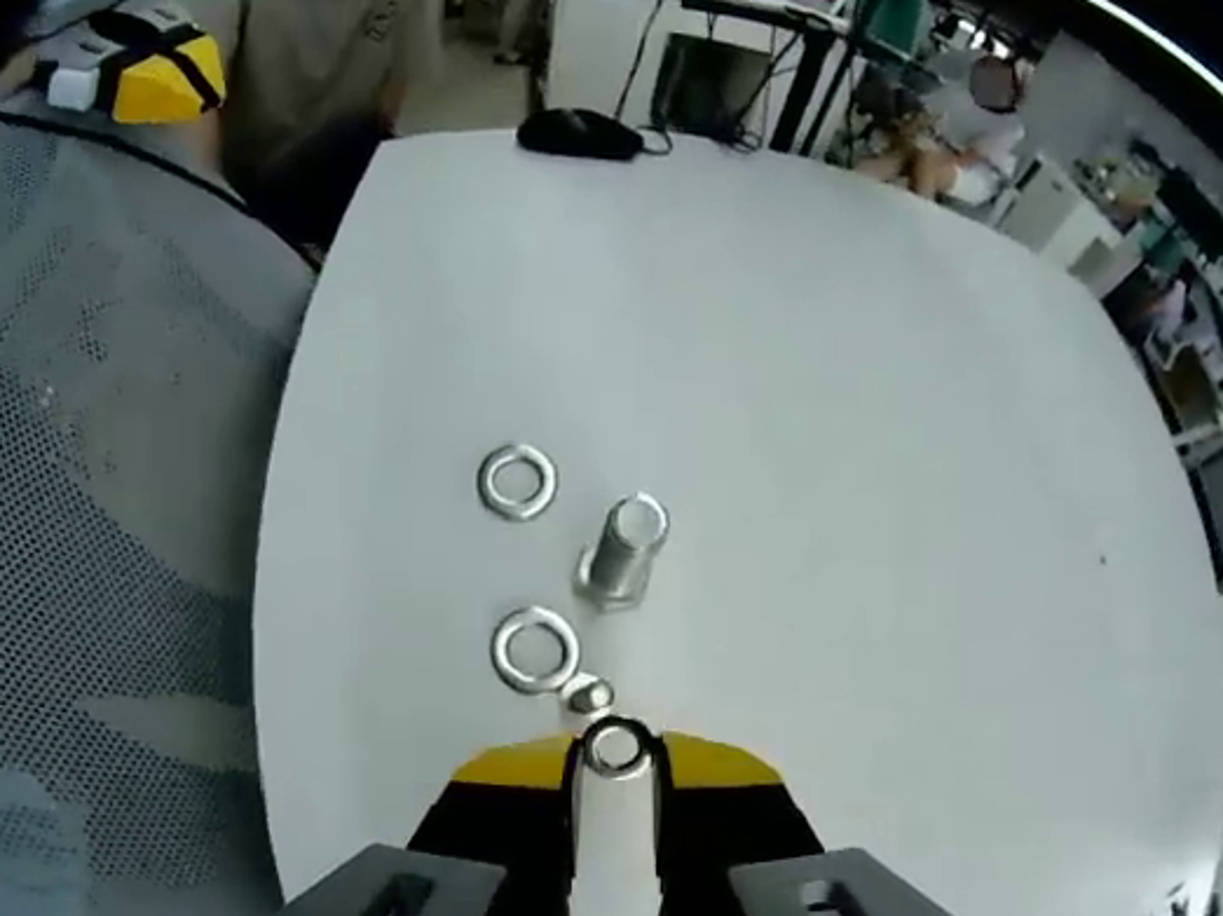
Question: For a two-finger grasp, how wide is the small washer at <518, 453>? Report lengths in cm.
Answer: Just about 3.5 cm.

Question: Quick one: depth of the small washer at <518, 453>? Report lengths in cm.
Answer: The small washer at <518, 453> sits about 22.9 cm away.

